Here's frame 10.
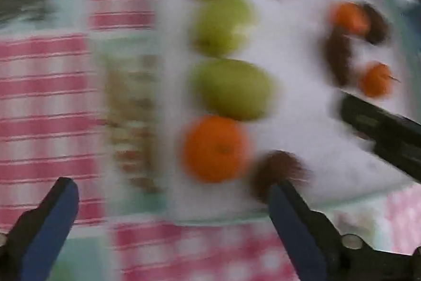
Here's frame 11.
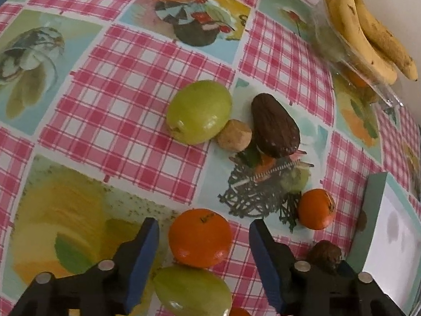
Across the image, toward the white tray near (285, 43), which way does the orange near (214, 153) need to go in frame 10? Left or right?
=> Right
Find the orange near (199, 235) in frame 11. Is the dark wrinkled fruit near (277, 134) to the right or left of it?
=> Right
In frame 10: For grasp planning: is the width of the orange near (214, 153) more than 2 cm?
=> Yes
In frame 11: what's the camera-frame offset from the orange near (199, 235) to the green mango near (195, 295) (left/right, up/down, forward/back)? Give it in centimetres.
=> Left 0.2 cm, down 3.5 cm, back 1.1 cm
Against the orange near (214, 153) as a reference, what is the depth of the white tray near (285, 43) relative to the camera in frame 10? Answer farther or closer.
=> Farther
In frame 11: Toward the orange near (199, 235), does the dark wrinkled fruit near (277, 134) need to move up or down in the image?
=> Down
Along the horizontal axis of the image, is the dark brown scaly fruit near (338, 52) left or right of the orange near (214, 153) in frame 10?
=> Right
